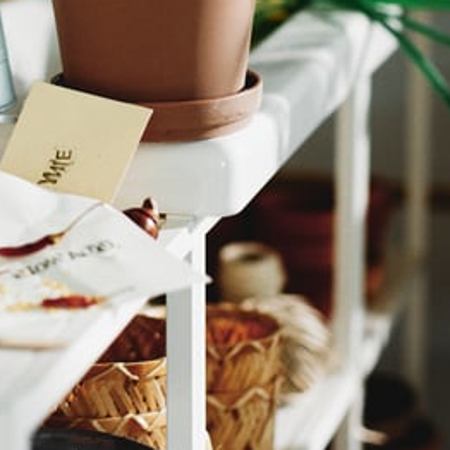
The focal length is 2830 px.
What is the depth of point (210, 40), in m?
2.002
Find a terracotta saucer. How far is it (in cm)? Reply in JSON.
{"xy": [200, 114], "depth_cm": 201.2}
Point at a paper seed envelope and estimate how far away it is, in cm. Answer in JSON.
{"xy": [33, 260], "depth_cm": 186.9}
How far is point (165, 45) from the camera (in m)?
1.994
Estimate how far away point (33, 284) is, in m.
1.846
